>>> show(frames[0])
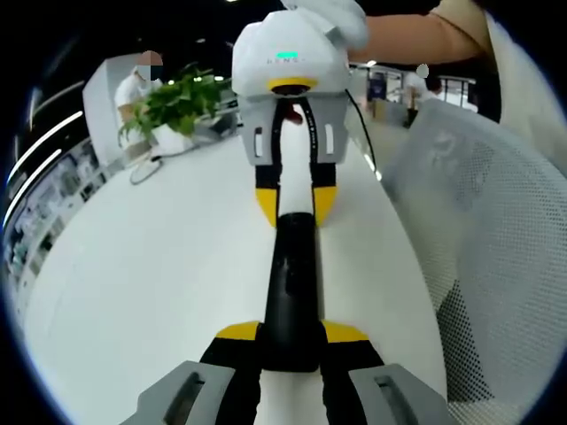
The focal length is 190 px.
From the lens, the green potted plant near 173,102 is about thirty-eight centimetres away.
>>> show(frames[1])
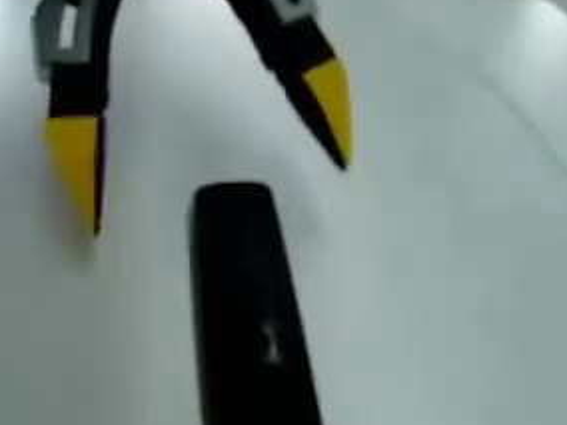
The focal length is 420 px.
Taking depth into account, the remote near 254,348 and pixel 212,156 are twelve centimetres apart.
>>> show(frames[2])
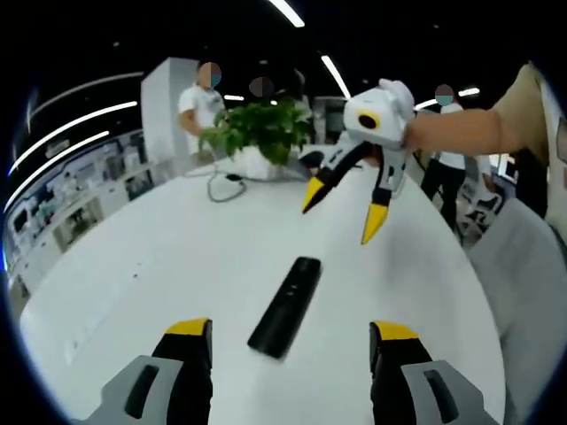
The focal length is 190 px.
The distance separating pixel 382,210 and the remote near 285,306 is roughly sixteen centimetres.
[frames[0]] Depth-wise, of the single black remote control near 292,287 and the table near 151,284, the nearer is the single black remote control.
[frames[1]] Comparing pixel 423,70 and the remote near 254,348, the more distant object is pixel 423,70.
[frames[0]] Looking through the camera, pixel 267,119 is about thirteen centimetres away.
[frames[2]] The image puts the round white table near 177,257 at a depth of thirty centimetres.
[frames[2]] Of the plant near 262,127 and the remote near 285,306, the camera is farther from the plant.
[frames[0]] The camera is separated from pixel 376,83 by two hundred ninety-four centimetres.
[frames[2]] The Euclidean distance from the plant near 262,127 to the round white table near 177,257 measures forty-two centimetres.
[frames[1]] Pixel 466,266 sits twenty centimetres from the camera.
